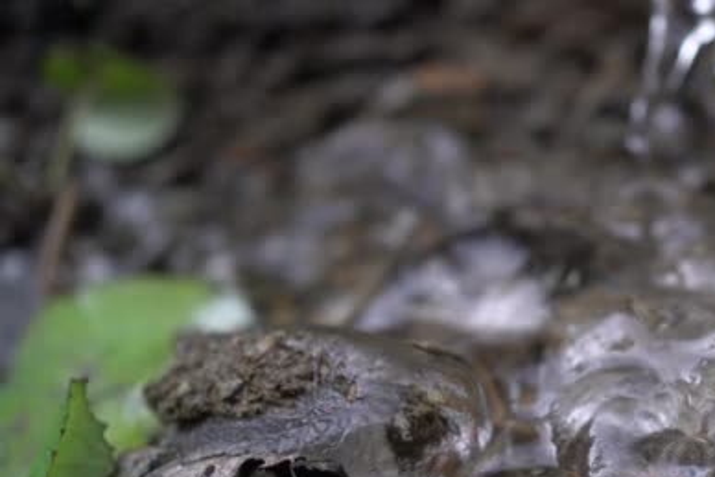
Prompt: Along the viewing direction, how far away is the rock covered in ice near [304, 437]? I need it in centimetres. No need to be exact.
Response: Around 33 centimetres.

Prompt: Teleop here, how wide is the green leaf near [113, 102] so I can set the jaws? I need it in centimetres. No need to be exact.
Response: Something like 4 centimetres.

